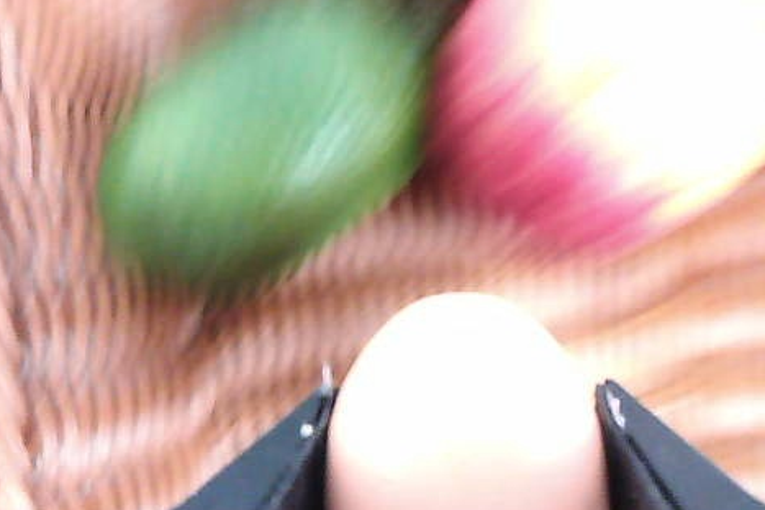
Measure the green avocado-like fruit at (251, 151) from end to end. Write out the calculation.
True size: about 8.2 cm
Opposite edges: (114, 247), (421, 34)
Apparent size = sqrt((421 - 114)^2 + (247 - 34)^2) = 374 px
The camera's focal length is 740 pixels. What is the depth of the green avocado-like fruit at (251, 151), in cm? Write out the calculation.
Distance = focal length * true size / apparent size = 740 * 8.2 / 374 = 16.2 cm
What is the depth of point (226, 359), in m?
0.196
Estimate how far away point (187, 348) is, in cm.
19.2
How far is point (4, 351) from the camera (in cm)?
14.2
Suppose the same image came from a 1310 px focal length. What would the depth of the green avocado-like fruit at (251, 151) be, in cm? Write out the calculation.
Distance = focal length * true size / apparent size = 1310 * 8.2 / 374 = 28.7 cm
